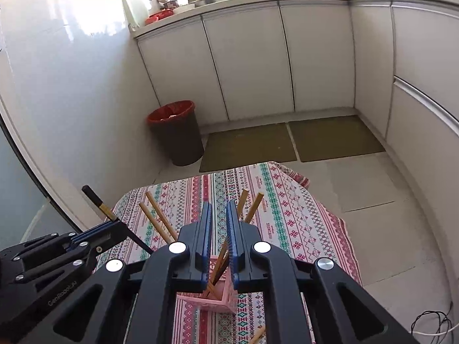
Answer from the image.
Prompt: To get the red bin at (172, 122) over to the pink basket at (226, 304), would it have to move closer to the camera or farther from the camera?
A. closer
B. farther
Response: A.

Prompt: Is the red bin at (172, 122) under 18 inches across?
A. Yes
B. No
Response: A.

Prompt: Direction in the image for moving the pink basket at (226, 304) to the red bin at (172, 122)? Pick up or down.
A. down
B. up
Response: B.

